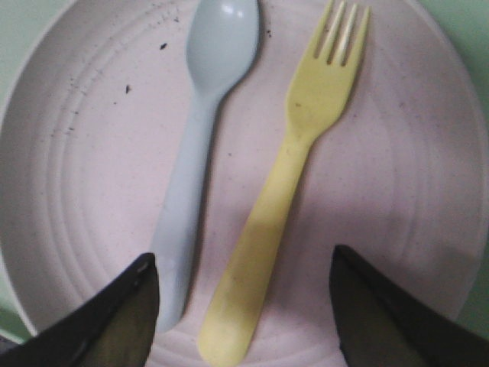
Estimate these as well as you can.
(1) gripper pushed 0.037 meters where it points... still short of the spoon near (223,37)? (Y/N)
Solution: Y
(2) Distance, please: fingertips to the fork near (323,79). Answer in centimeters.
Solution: about 8.7 centimeters
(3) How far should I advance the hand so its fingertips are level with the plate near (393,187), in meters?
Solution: about 0.044 meters
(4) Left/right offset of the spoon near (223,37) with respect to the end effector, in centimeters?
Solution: left by 1.2 centimeters
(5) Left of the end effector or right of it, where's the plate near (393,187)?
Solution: right
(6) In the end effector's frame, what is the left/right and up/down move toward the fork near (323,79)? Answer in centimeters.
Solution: right by 3.0 centimeters, then up by 5.3 centimeters
